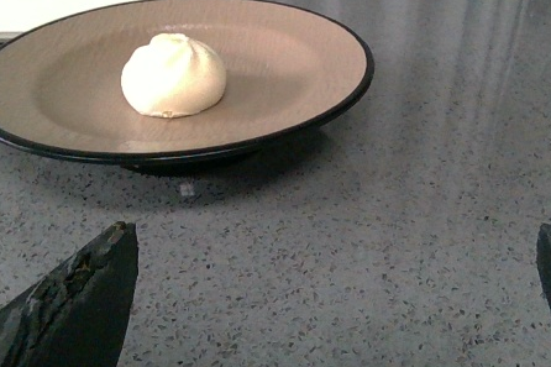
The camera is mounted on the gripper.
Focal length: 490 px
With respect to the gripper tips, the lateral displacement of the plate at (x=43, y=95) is 14.2 centimetres left.
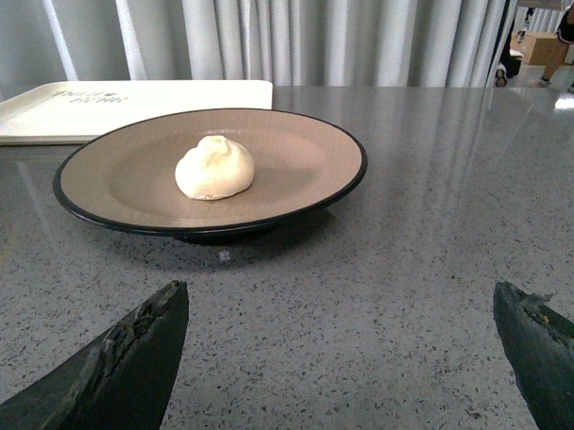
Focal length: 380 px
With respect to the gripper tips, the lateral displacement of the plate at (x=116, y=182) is 14.3 centimetres left.
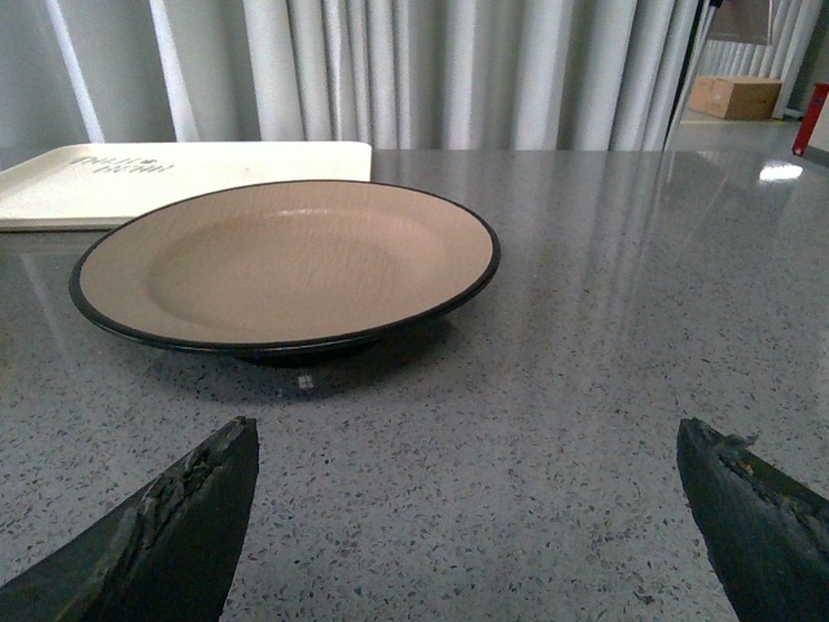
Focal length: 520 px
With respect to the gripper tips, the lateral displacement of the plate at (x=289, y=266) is 8.8 centimetres left.
